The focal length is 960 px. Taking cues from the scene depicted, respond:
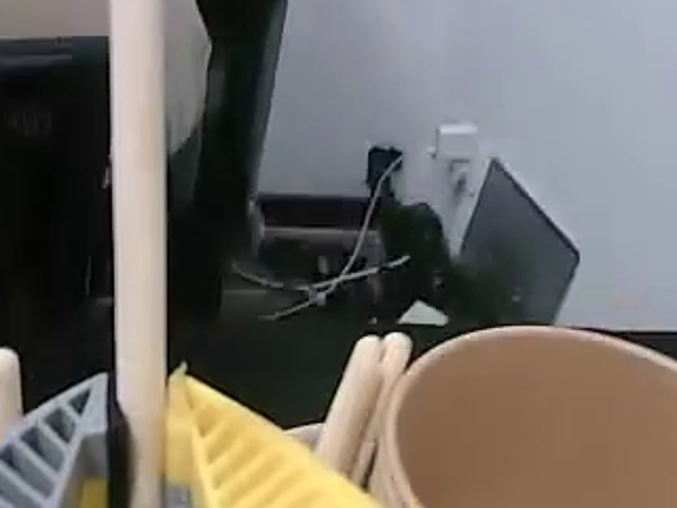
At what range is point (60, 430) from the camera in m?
0.117

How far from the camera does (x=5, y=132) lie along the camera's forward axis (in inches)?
17.58

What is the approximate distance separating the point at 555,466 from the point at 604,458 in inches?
0.42

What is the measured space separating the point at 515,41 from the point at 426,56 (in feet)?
1.037

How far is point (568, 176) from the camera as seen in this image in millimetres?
1357

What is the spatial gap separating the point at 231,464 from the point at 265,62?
64.46 inches

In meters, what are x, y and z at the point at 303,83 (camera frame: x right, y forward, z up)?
(-0.065, 1.824, 0.322)

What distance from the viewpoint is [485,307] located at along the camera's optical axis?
1570mm

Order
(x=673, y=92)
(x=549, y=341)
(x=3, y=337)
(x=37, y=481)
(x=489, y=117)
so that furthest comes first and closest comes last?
(x=489, y=117) > (x=673, y=92) > (x=3, y=337) > (x=549, y=341) > (x=37, y=481)

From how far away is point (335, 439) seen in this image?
0.192 meters

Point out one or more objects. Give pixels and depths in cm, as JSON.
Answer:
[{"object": "chopstick", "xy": [136, 49], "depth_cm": 11.5}, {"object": "cups", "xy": [587, 473], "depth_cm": 22.6}]

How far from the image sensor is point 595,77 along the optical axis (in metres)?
1.294

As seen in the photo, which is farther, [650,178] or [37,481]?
[650,178]

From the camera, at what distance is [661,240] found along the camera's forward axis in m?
1.183

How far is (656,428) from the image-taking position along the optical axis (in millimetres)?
214

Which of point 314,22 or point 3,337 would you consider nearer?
point 3,337

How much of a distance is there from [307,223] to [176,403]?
1.823 meters

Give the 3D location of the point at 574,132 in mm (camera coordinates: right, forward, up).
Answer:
(309, 1344, 162)
